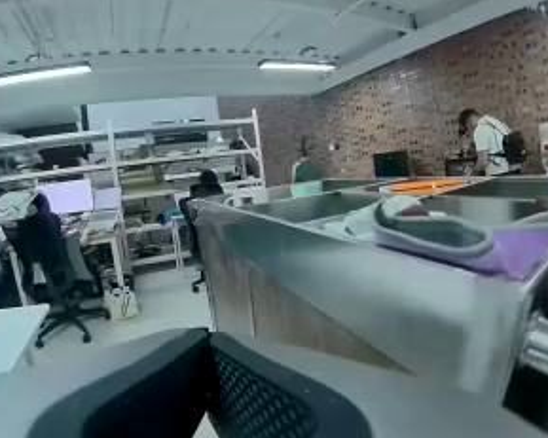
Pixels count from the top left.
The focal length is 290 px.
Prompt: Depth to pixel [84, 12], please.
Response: 1.91 metres

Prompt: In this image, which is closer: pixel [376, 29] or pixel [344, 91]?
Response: Pixel [376, 29]

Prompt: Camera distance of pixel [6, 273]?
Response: 1.92 metres

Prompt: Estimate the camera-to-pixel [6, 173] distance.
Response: 2.80 metres

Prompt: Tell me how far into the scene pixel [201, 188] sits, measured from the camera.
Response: 2.46 metres

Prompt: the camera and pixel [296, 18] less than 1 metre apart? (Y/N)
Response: N

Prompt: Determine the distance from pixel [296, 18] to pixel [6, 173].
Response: 4.32 metres

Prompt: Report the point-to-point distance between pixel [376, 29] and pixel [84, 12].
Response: 3.61 metres

